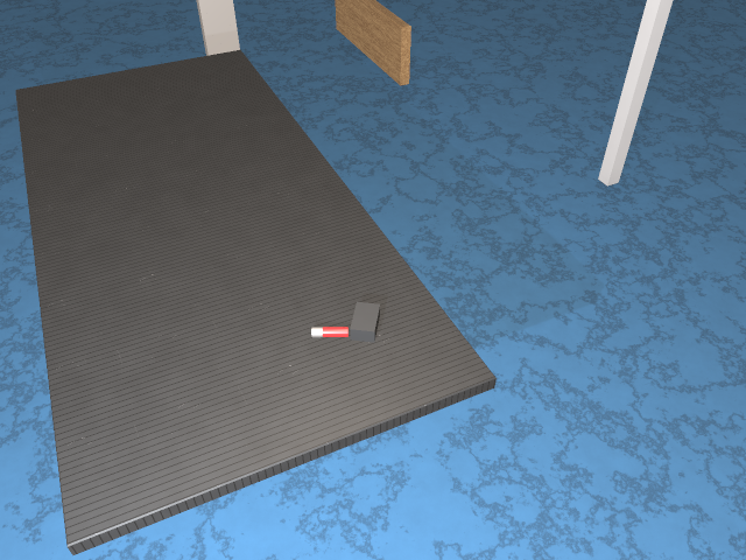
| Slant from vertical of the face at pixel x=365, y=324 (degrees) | 88 |
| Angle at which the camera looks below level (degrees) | 42 |
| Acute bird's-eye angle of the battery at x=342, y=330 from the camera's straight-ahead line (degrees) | 90 |
